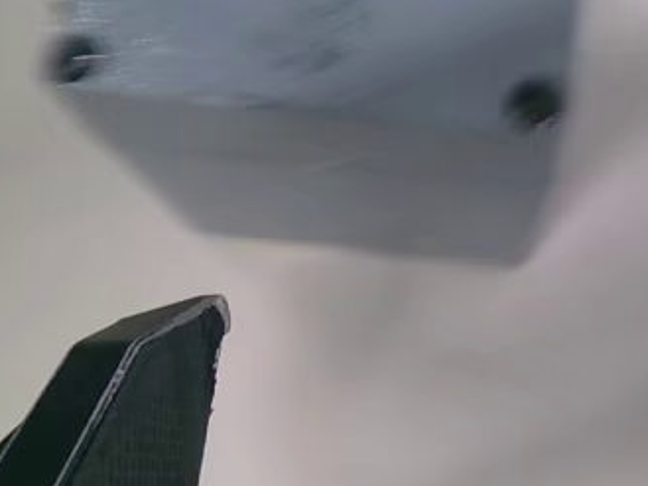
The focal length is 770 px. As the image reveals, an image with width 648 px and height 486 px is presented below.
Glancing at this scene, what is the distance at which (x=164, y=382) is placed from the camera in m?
0.083

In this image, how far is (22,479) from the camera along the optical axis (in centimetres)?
6.5

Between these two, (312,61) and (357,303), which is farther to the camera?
(357,303)

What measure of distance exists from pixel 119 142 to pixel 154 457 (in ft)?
0.194

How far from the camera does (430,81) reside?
10.1 cm

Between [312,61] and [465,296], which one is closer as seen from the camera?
[312,61]

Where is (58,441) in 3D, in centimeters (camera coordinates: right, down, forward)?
(-2.2, 1.7, 6.7)

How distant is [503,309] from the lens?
0.144 m

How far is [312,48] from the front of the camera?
105 millimetres

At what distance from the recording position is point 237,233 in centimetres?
15.7

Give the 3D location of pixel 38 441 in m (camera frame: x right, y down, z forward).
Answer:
(-0.024, 0.017, 0.068)

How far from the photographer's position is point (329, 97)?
0.102 meters

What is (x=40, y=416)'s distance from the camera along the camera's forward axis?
70 millimetres

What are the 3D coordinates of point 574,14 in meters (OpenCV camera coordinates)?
(0.034, -0.031, 0.101)

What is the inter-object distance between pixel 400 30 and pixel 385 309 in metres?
0.060

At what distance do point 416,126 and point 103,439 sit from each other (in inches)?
2.15

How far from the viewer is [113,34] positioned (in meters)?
0.111

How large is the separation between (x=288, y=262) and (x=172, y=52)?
56 mm
